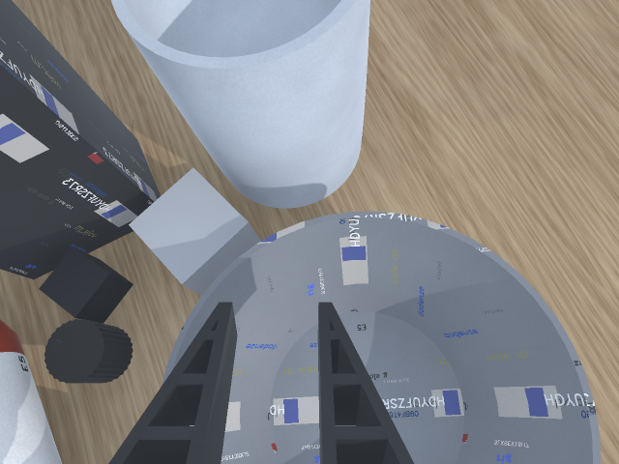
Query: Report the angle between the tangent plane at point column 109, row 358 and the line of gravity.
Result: about 0°
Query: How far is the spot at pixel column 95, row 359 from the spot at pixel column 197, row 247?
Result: about 5.9 cm
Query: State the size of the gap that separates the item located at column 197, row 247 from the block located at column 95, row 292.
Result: about 2.1 cm
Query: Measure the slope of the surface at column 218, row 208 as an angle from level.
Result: about 0°
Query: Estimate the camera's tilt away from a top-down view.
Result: about 19°
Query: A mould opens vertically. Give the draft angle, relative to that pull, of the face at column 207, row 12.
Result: about 0°
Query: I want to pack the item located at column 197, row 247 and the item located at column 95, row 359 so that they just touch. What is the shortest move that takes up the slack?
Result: about 3.6 cm
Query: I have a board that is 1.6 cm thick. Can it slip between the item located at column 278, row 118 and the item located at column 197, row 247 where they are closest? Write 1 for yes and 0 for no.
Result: 0
